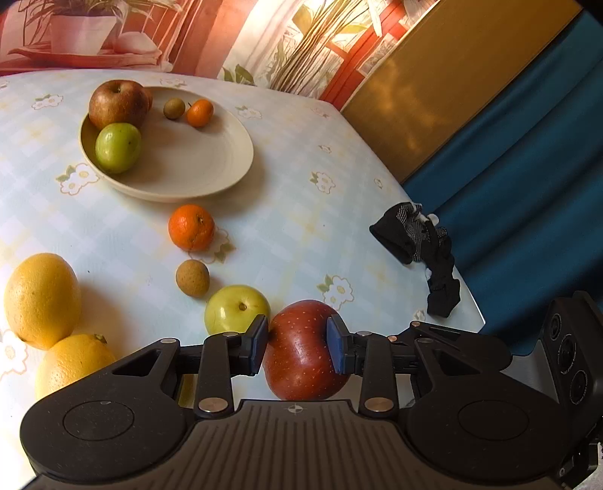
Estimate depth: the point at 69,160.
about 7.8 inches
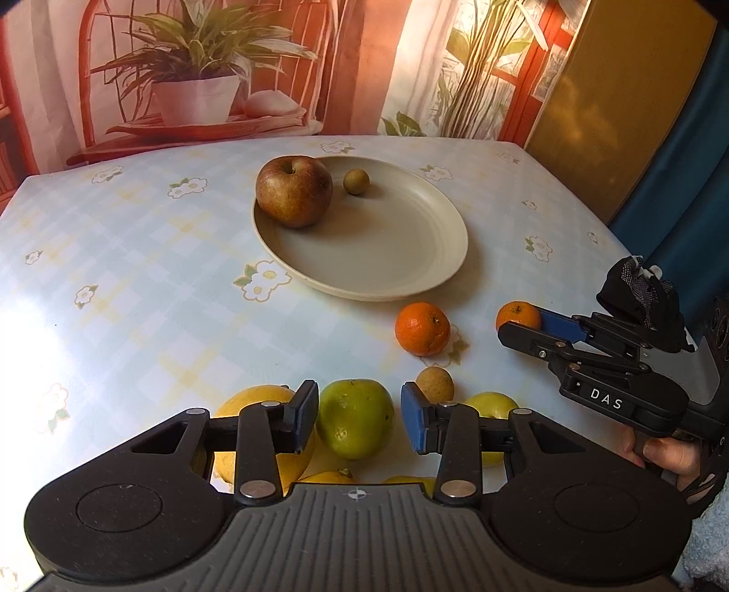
Estimate depth: the point at 298,284.
about 10.6 inches
